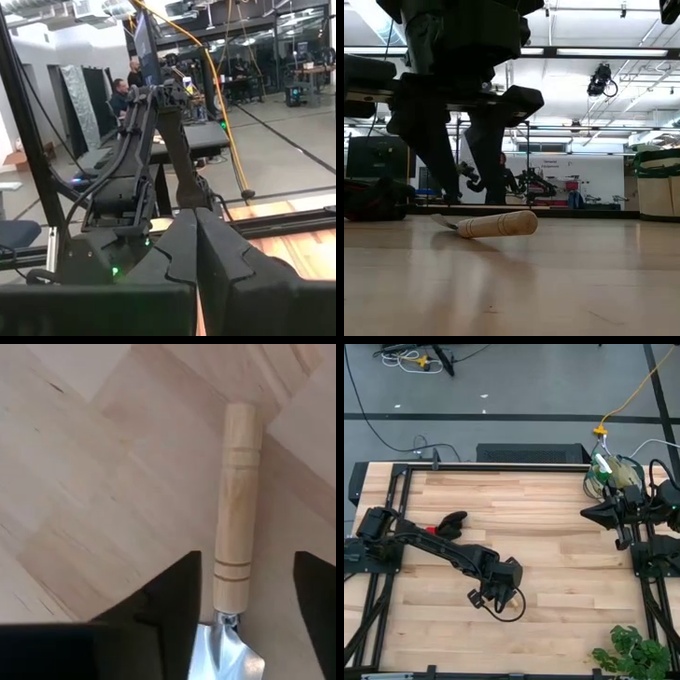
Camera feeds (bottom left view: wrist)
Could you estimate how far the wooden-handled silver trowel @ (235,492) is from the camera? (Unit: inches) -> ~5.2in
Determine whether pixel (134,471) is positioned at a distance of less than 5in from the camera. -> no
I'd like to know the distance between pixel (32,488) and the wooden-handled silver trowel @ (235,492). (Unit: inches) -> ~4.5in
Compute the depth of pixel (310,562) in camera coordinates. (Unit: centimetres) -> ~8.6cm
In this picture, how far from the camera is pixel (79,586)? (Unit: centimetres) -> ~17.4cm
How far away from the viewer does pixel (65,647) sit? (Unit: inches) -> ~1.5in
